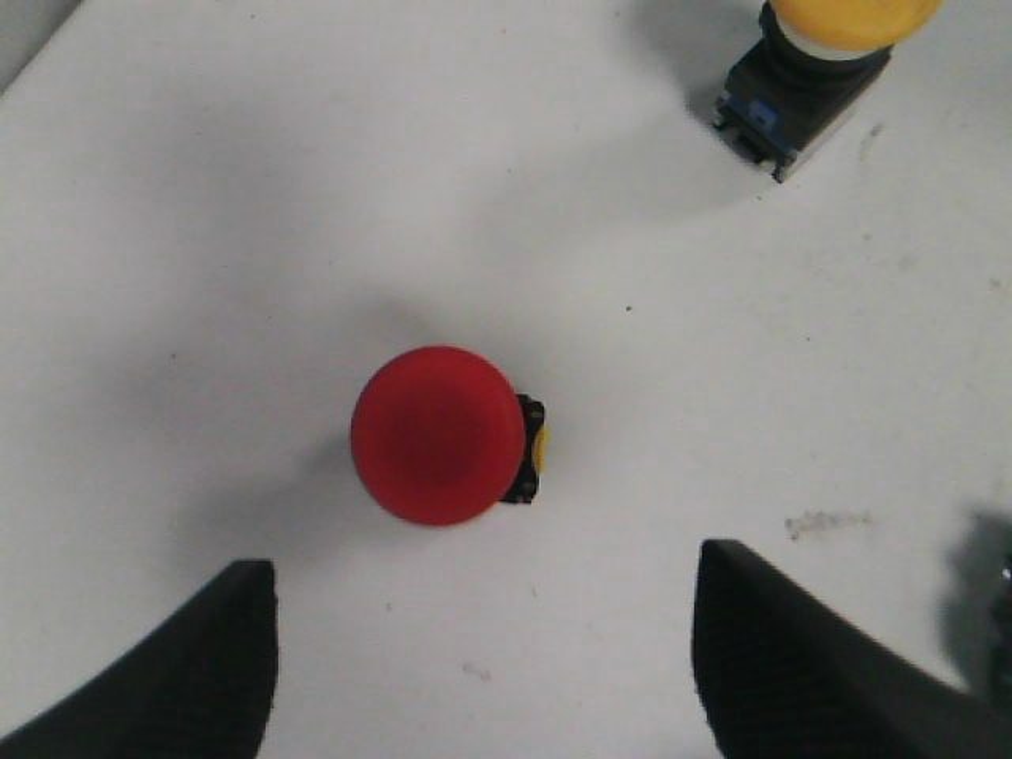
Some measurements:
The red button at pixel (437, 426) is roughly 4 cm across.
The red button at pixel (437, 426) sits 17 cm from the camera.
